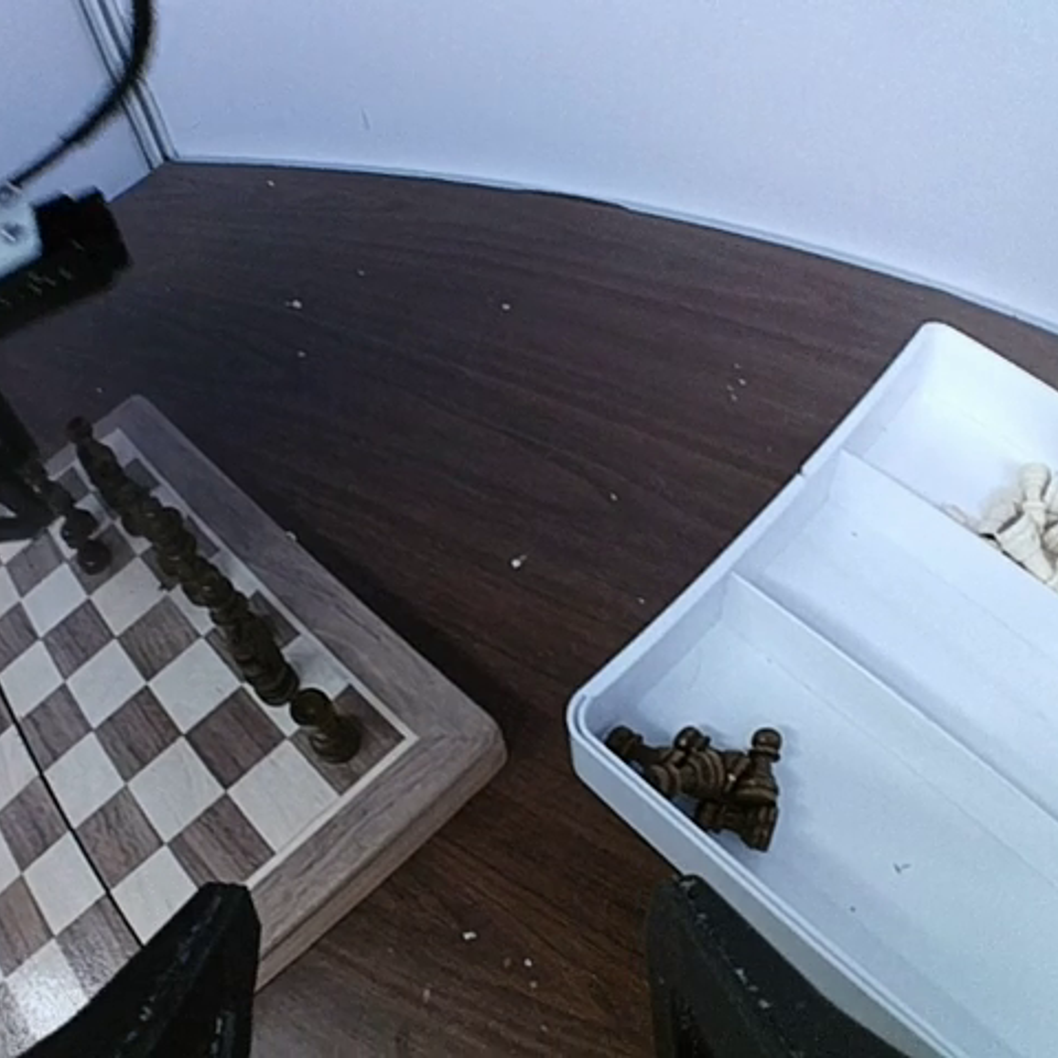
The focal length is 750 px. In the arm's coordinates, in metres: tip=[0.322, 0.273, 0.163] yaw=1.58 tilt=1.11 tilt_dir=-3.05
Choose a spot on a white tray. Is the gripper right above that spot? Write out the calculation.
White tray: at (946, 871)
Going straight down, the gripper lands at: (540, 988)
Error right in the image ~ 0.143 m
Error up in the image ~ 0.015 m
Image right, in the arm's axes = (cos(yaw), sin(yaw)) = (cos(1.58), sin(1.58)) = (-0.009, 1.000)
Image up, in the arm's axes = (-sin(yaw), cos(yaw)) = (-1.000, -0.009)
Move = error right * image right + error up * image up = 0.143 * (-0.009, 1.000) + 0.015 * (-1.000, -0.009) = (-0.016, 0.143) m
Target = tip + move = (0.322, 0.273) + (-0.016, 0.143) = (0.306, 0.416) m
Length of the move = sqrt((-0.016)**2 + 0.143**2) = 0.144 m
Lined up (within 0.02 m)? 0.144 >= 0.02, so no
